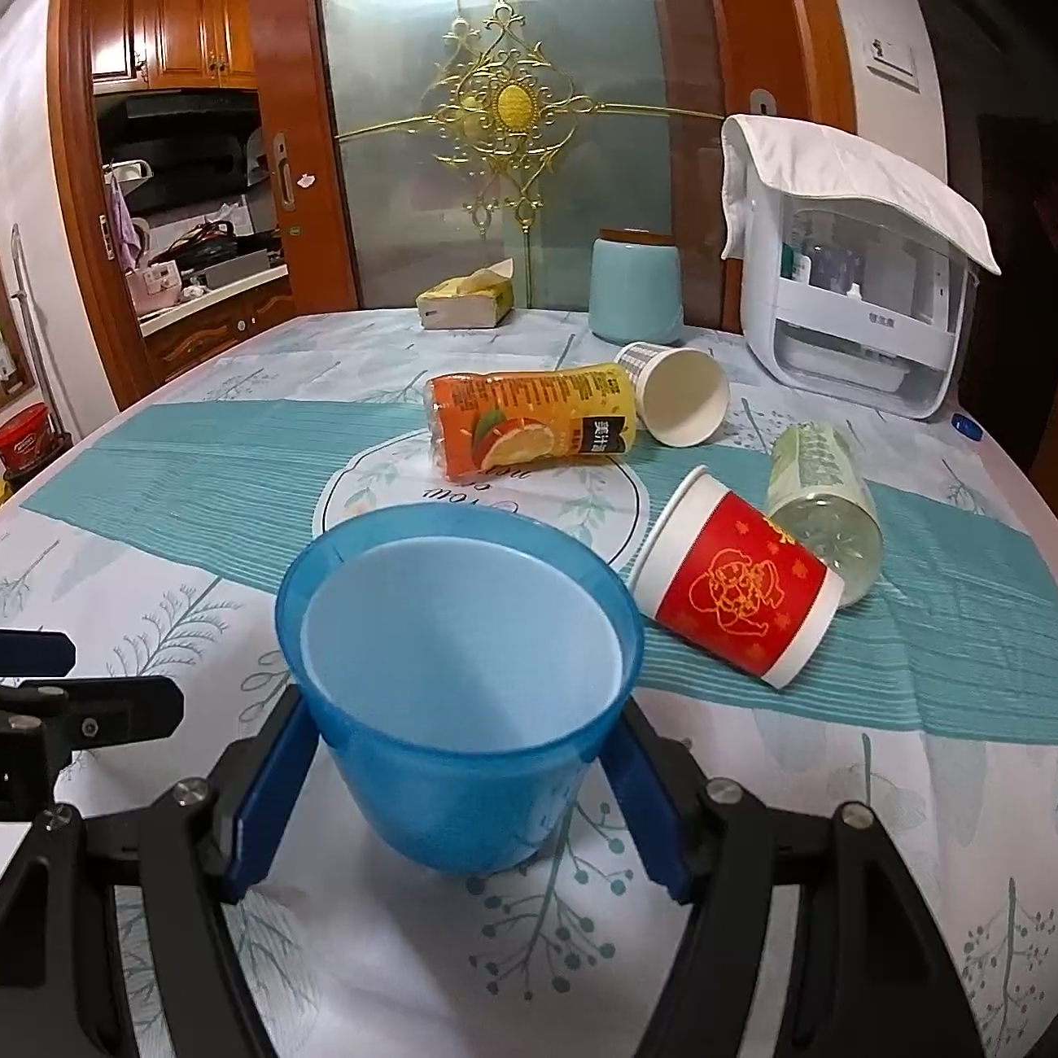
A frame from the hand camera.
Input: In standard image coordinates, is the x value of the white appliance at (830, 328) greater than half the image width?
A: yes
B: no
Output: A
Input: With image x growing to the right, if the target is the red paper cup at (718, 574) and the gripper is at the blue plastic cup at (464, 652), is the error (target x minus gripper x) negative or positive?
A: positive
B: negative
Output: A
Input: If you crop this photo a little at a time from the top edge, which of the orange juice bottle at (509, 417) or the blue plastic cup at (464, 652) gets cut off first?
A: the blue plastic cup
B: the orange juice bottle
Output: B
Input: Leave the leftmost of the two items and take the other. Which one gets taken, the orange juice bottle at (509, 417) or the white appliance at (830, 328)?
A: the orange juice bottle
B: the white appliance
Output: B
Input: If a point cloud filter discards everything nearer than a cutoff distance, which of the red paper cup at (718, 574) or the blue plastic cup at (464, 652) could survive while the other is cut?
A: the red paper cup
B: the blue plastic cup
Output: A
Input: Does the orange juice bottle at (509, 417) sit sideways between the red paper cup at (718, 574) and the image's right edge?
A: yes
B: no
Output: B
